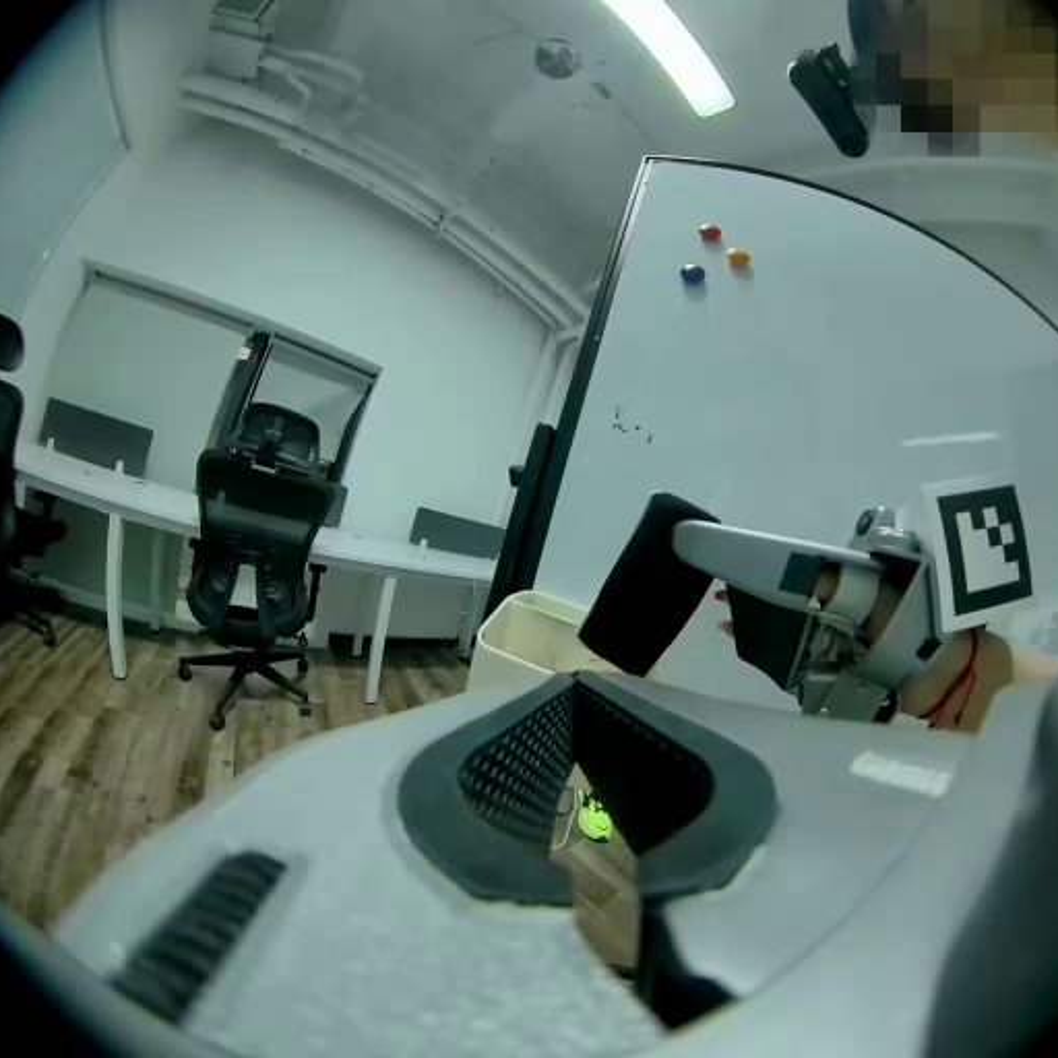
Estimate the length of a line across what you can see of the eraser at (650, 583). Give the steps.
Physical size ≈ 5.5 cm
Opposite edges: (616, 564), (695, 608)
Apparent size = √((695 − 616)² + (608 − 564)²) = 90 px
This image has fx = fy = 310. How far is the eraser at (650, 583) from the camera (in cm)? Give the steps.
Distance from the camera = focal length × physical size ÷ apparent size = 310 × 5.5 ÷ 90 = 18.9 cm
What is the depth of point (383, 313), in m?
1.621
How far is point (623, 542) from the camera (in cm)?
29.2
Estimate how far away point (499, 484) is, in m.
2.433
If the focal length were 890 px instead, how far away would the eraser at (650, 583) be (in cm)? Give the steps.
Distance from the camera = focal length × physical size ÷ apparent size = 890 × 5.5 ÷ 90 = 54.4 cm
